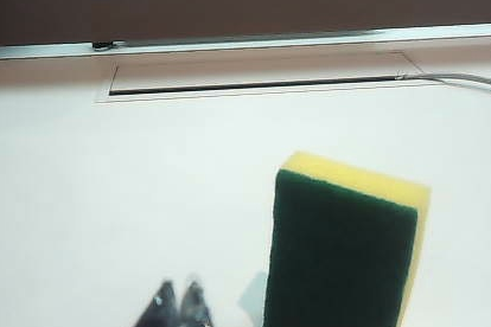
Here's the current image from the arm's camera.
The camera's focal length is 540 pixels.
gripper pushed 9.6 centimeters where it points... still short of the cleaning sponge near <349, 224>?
Yes
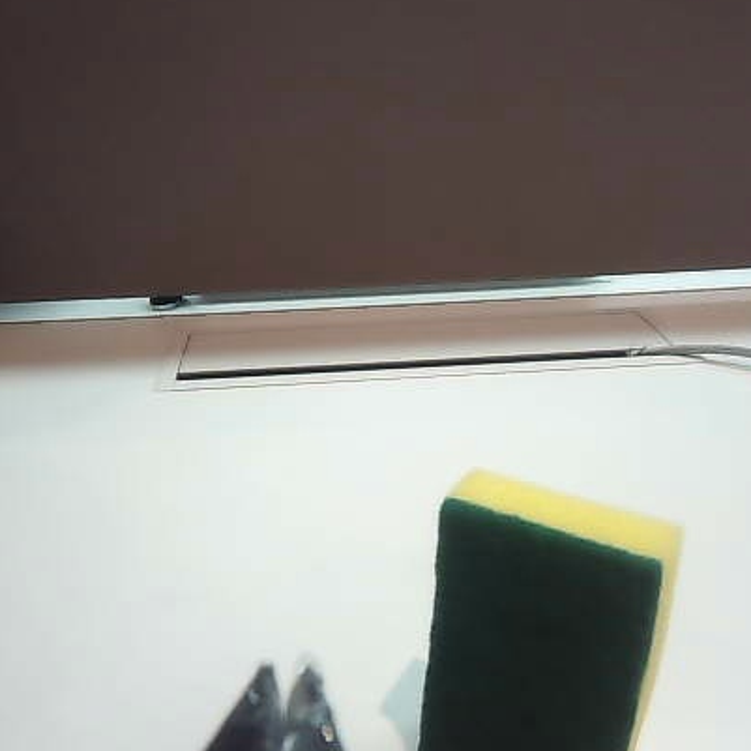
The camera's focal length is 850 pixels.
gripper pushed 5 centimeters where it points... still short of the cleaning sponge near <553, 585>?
Yes
